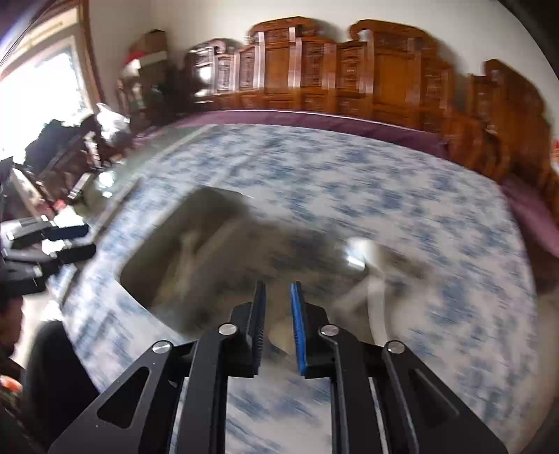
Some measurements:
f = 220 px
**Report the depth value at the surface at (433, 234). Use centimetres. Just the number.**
29.0

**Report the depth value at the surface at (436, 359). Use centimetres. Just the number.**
16.7

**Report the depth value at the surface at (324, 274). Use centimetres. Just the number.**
26.9

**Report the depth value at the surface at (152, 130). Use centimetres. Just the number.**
132.6

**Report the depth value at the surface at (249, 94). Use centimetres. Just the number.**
126.4

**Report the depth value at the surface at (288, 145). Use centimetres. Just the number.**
53.7

